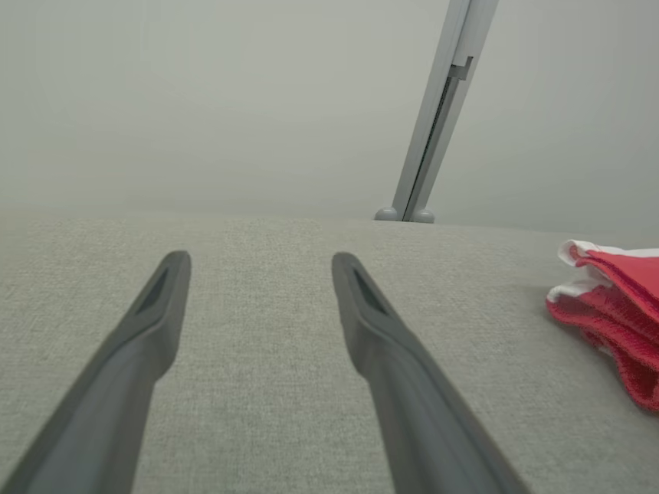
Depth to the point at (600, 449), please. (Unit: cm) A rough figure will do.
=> 20 cm
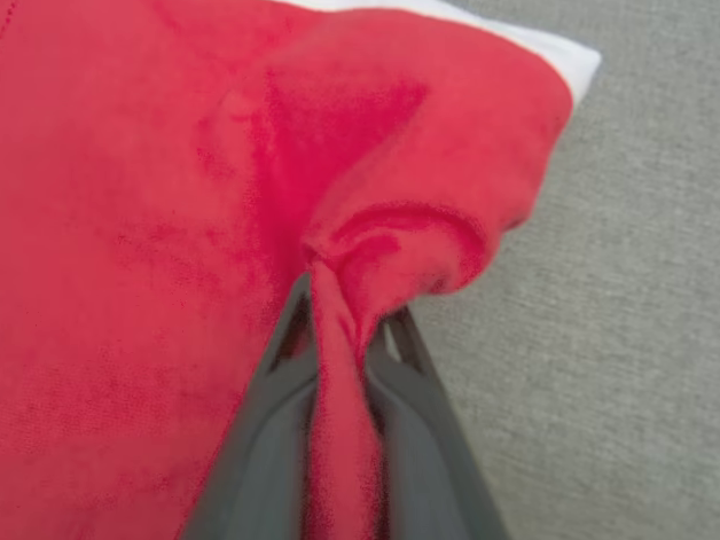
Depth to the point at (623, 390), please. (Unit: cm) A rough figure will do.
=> 14 cm
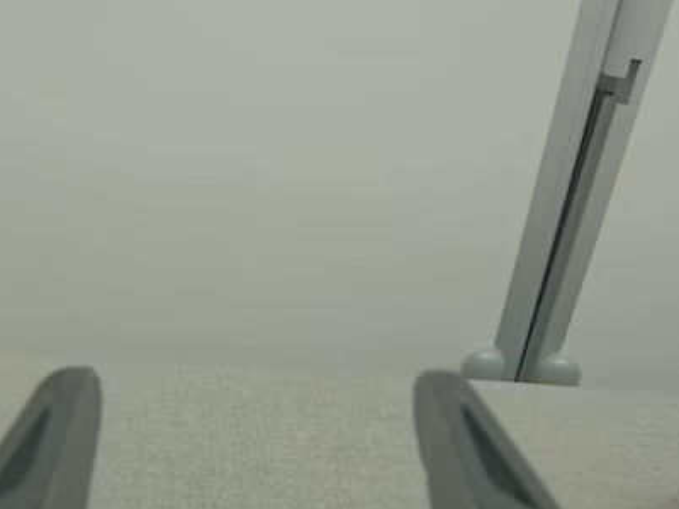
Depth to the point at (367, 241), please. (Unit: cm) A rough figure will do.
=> 72 cm
